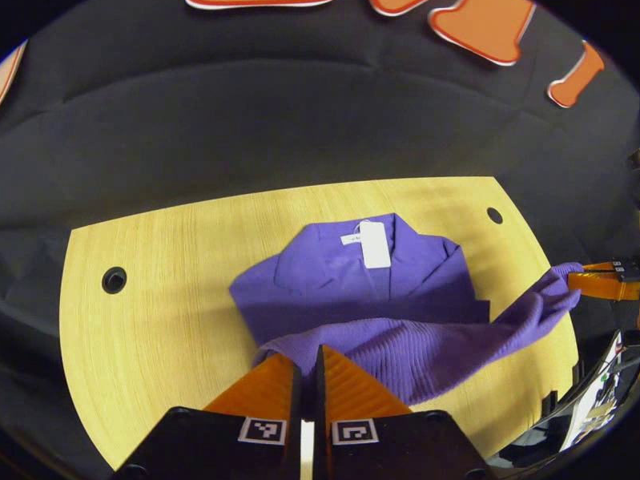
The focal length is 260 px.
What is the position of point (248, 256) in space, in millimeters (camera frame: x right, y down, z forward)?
(-116, 31, 404)

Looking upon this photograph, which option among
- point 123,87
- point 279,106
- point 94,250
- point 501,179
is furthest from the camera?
point 501,179

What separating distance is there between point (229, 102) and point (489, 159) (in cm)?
56.5

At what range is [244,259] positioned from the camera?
40.1 cm

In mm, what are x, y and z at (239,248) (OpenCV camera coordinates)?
(-133, 15, 410)

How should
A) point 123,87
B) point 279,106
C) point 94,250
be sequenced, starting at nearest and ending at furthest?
point 123,87 → point 279,106 → point 94,250

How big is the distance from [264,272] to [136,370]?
293 millimetres

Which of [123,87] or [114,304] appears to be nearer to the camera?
[123,87]

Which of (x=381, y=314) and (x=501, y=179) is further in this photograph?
(x=501, y=179)

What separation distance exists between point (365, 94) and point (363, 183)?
0.263 m

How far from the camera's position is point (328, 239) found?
436mm

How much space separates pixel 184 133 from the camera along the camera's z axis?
9.97 inches

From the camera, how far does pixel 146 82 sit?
16.0cm

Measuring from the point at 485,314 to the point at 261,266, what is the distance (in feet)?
1.387

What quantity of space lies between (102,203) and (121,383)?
1.159 ft

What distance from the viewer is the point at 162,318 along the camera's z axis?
331 mm

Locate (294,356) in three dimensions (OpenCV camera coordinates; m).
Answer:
(-0.013, 0.072, 0.125)

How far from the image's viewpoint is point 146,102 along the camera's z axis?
0.185 metres

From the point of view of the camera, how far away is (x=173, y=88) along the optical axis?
0.600ft

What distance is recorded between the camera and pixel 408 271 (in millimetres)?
427

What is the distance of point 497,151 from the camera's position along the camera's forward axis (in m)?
0.450

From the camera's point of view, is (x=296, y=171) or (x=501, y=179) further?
(x=501, y=179)

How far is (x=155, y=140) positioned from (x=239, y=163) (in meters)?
0.134
